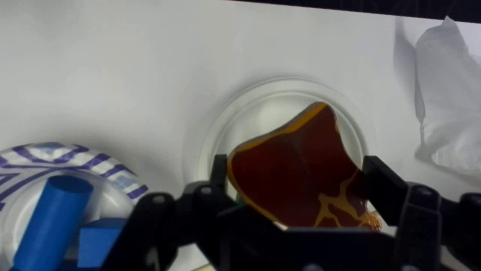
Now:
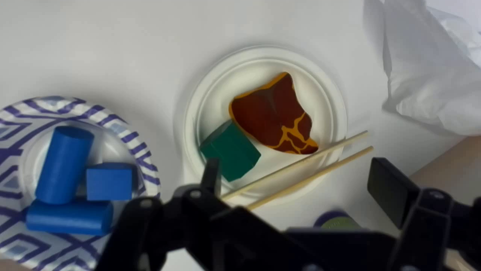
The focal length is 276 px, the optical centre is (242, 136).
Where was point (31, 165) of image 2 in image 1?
[12, 221]
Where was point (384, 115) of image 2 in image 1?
[417, 164]
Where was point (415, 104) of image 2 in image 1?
[453, 154]
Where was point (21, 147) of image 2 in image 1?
[3, 201]
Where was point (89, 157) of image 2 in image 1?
[85, 213]
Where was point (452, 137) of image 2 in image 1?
out of view
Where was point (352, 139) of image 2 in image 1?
hidden
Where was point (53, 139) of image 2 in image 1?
[44, 190]
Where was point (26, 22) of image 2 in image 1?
[26, 57]
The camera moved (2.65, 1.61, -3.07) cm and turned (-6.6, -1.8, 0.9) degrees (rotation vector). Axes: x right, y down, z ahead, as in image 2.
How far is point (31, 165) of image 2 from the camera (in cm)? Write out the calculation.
In image 1: (12, 221)
Lens distortion: small
Corrected for the turn = (12, 221) rotated by (6.6, 1.8, -0.9) degrees = (34, 189)
Parallax in y = 189 - 165 = 24 px
Pixels from centre = 189 - 136 = 53 px
Depth = (focal length · move down - pixels from centre · move ahead) / parallax = (276 · 1.61 - 53 · (-3.07)) / 24 = (444.36 - (-162.71)) / 24 = 607.07 / 24 = 25.3 cm
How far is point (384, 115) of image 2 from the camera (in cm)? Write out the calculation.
In image 1: (417, 164)
Lens distortion: small
Corrected for the turn = (417, 164) rotated by (6.6, 1.8, -0.9) degrees = (429, 129)
Parallax in x = 429 - 384 = 45 px
Pixels from centre = 429 - 242 = 187 px
Depth = (focal length · move right - pixels from centre · move ahead) / parallax = (276 · 2.65 - 187 · (-3.07)) / 45 = (731.4 - (-574.09)) / 45 = 1305.49 / 45 = 29.0 cm
